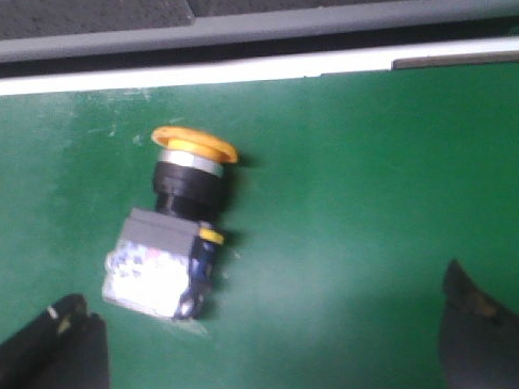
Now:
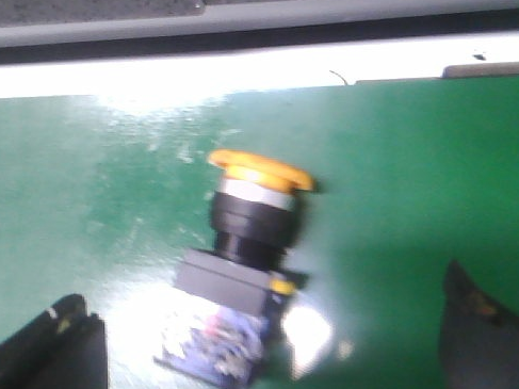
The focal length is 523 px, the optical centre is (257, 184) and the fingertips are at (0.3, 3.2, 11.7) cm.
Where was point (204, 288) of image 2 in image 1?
[145, 237]
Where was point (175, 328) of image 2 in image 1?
[120, 271]
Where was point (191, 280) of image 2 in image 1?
[134, 232]
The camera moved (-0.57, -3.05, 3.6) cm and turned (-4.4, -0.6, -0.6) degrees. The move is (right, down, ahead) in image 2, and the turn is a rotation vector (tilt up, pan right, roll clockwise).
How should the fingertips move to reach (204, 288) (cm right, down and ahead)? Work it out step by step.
In image 1: (145, 237)
Lens distortion: small
Corrected for the turn = (145, 237) rotated by (4.4, 0.6, 0.6) degrees = (151, 195)
Parallax in y = 195 - 288 = -93 px
Pixels from centre = 195 - 184 = 11 px
Depth = (focal length * move down - pixels from centre * move ahead) / parallax = (523 * (-3.05) - 11 * 3.6) / (-93) = (-1595.15 - 39.6) / (-93) = -1634.75 / (-93) = 17.6 cm
Right of the camera = (x - centre x) * depth / focal length = (204 - 257) * 17.6 / 523 = -1.8 cm
Down from the camera = (y - centre y) * depth / focal length = (288 - 184) * 17.6 / 523 = 3.5 cm
Offset = (right, down, depth) - fingertips = (-1.8, 3.5, 17.6) - (0.3, 3.2, 11.7) = (-2.1, 0.3, 5.9) cm
Between the fingers? no
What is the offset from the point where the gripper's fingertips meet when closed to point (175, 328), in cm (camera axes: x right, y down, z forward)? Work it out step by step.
In image 1: (120, 271)
Lens distortion: small
Corrected for the turn = (120, 271) rotated by (4.4, 0.6, 0.6) degrees = (126, 229)
Parallax in y = 229 - 328 = -99 px
Pixels from centre = 229 - 184 = 45 px
Depth = (focal length * move down - pixels from centre * move ahead) / parallax = (523 * (-3.05) - 45 * 3.6) / (-99) = (-1595.15 - 162) / (-99) = -1757.15 / (-99) = 17.7 cm
Right of the camera = (x - centre x) * depth / focal length = (175 - 257) * 17.7 / 523 = -2.8 cm
Down from the camera = (y - centre y) * depth / focal length = (328 - 184) * 17.7 / 523 = 4.9 cm
Offset = (right, down, depth) - fingertips = (-2.8, 4.9, 17.7) - (0.3, 3.2, 11.7) = (-3.1, 1.7, 6.0) cm
Between the fingers? no
